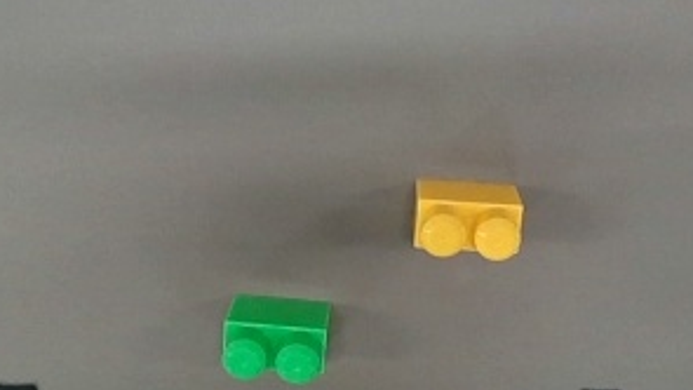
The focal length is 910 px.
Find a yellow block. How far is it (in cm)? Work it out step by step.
Location: (461, 217)
Edges: (417, 217), (520, 223)
Size in the image = √((520 − 417)² + (223 − 217)²) = 103 px
Physical size ≈ 6.0 cm
Depth = focal length × physical size / size in the image = 910 × 6.0 / 103 = 53.0 cm
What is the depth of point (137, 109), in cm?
55.9
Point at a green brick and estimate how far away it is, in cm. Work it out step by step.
Location: (273, 334)
Edges: (223, 335), (326, 344)
Size in the image = √((326 − 223)² + (344 − 335)²) = 103 px
Physical size ≈ 6.2 cm
Depth = focal length × physical size / size in the image = 910 × 6.2 / 103 = 54.8 cm
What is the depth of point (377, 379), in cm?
59.8
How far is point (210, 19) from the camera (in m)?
0.547
